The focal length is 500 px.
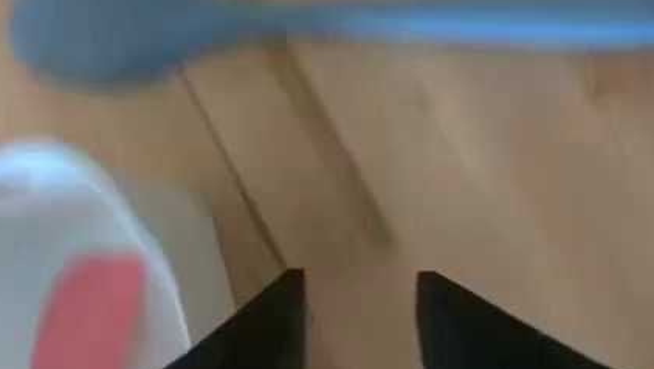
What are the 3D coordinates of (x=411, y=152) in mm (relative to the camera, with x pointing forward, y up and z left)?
(195, 12, -32)

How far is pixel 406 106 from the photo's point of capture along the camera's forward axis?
195mm

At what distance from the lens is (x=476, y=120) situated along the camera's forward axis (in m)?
0.192

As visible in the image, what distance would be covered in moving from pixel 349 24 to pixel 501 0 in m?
0.056

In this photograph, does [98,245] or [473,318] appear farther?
[98,245]

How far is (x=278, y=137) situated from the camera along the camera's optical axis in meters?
0.201

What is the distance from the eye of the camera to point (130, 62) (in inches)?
8.21

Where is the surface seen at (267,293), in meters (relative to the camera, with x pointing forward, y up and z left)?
(0.091, -0.020, 0.011)

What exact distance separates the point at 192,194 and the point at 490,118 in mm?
121

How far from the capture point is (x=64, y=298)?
0.199m

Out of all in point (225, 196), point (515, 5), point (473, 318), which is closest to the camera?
point (473, 318)

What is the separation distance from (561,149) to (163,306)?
16.4 centimetres

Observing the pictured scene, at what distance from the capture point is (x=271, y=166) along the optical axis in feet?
0.661

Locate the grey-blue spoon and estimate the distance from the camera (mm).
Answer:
(357, 14), 195 mm

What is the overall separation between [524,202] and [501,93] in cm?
4.2

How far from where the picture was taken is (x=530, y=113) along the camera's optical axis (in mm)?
190

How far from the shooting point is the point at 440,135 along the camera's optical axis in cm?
19.4
